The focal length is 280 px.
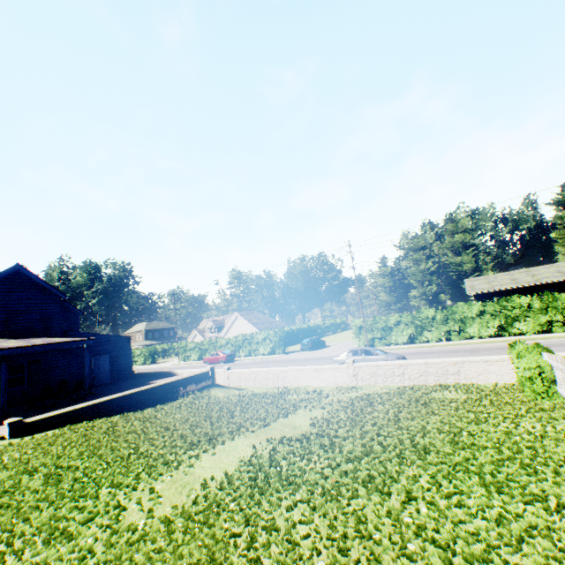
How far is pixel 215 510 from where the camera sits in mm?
4504

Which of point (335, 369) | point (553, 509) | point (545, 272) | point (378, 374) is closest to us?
point (553, 509)

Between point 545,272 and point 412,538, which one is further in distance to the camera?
point 545,272

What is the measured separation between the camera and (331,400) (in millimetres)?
12758

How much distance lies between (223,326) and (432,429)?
2188 inches

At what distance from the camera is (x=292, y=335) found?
55188mm

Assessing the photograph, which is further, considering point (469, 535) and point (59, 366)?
point (59, 366)

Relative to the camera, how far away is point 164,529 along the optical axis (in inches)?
168

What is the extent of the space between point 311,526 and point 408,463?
103 inches

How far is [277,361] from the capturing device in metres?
31.9

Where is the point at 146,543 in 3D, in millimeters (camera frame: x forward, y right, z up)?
(3916, -1878, -3616)

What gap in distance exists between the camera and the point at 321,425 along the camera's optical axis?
844 centimetres

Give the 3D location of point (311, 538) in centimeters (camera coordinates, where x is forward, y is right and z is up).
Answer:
(374, 38, -339)

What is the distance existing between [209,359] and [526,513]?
126 feet

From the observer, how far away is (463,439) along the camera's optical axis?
6.28 meters

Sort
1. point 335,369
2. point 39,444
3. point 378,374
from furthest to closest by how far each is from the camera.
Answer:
1. point 335,369
2. point 378,374
3. point 39,444

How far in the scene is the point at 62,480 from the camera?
20.5 ft

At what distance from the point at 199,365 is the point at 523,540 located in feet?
136

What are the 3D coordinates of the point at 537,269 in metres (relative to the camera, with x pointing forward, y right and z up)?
(37.84, 34.12, 1.71)

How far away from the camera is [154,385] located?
15.7 m

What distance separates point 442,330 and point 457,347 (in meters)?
4.12

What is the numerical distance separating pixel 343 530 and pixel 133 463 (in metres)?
5.37

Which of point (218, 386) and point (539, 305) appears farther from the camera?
point (539, 305)
